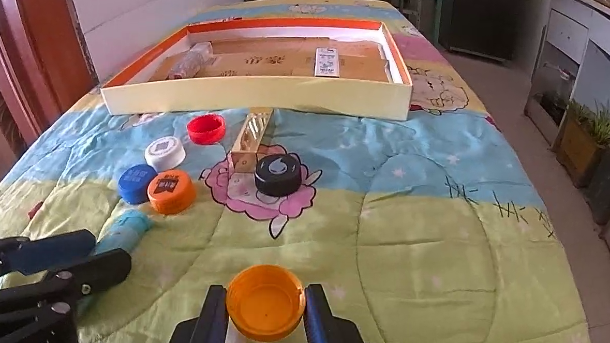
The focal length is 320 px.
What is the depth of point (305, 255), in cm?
16.3
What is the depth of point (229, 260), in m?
0.165
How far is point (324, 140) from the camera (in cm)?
22.9
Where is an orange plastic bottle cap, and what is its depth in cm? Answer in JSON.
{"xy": [266, 310], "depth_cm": 11.9}
